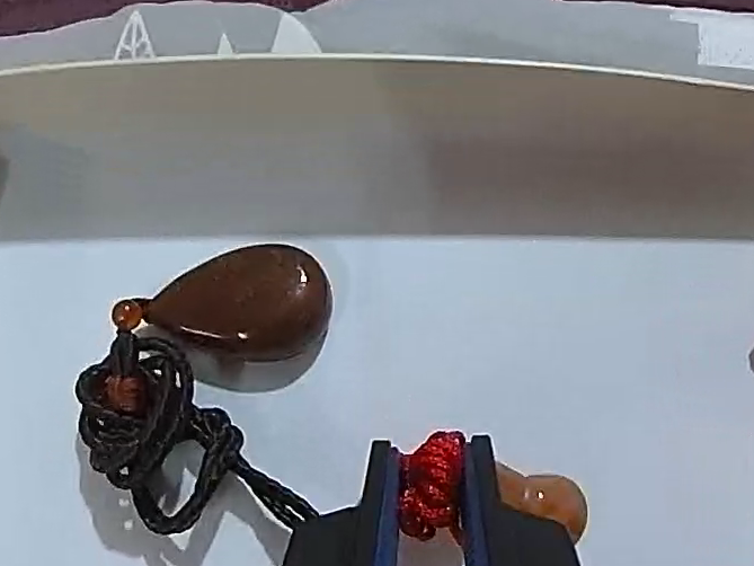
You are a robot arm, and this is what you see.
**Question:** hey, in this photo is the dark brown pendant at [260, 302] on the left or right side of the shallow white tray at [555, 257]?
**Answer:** Left.

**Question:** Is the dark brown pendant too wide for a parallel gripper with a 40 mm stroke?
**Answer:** No.

